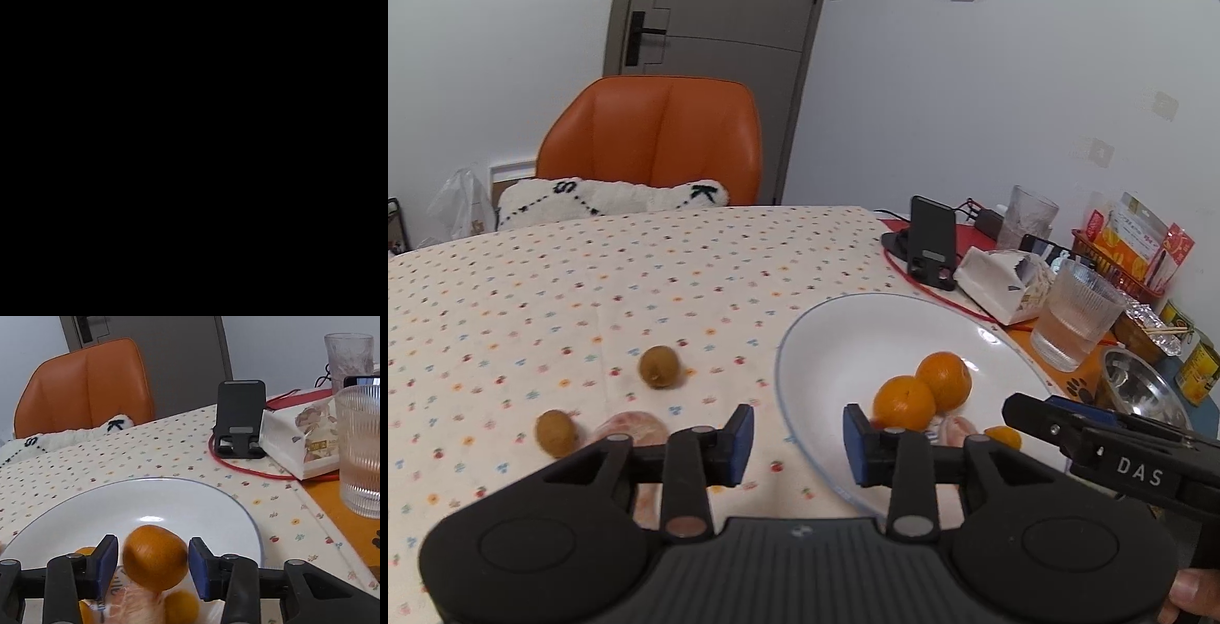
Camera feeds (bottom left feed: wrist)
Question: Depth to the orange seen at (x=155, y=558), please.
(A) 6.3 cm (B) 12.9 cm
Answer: (B)

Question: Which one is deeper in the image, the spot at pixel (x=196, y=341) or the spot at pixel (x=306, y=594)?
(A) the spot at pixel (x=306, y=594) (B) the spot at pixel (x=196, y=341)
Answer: (B)

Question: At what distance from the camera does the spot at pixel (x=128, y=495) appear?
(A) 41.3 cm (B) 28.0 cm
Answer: (B)

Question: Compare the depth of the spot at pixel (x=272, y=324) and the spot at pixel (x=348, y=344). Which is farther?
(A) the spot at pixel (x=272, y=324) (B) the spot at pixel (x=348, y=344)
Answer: (A)

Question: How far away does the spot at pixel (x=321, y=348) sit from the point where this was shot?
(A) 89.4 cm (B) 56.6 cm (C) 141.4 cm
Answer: (A)

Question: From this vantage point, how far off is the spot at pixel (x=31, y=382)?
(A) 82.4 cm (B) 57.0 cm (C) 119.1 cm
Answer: (A)

